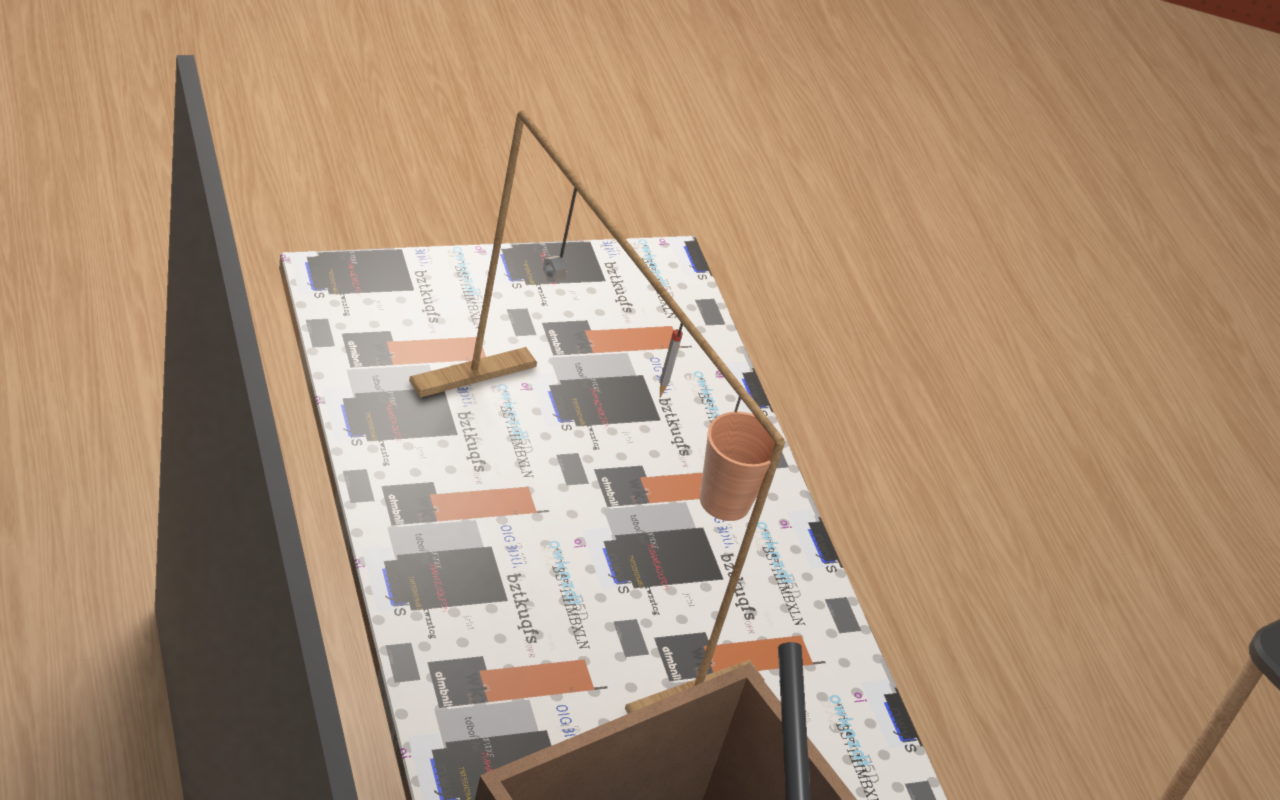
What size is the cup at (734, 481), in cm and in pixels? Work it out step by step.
Physical span ≈ 10.6 cm
Opposite edges: (730, 520), (744, 412)
Span in the image = sqrt((744 - 730)^2 + (520 - 412)^2) = 109 px
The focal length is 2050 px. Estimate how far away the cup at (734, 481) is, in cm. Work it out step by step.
Distance from the camera = focal length * physical span / span in the image = 2050 * 10.6 / 109 = 199.4 cm
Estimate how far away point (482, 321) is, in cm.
242.3
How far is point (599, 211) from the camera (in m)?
2.118
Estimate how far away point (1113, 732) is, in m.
3.202
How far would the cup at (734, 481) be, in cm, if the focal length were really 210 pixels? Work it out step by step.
Distance from the camera = focal length * physical span / span in the image = 210 * 10.6 / 109 = 20.4 cm
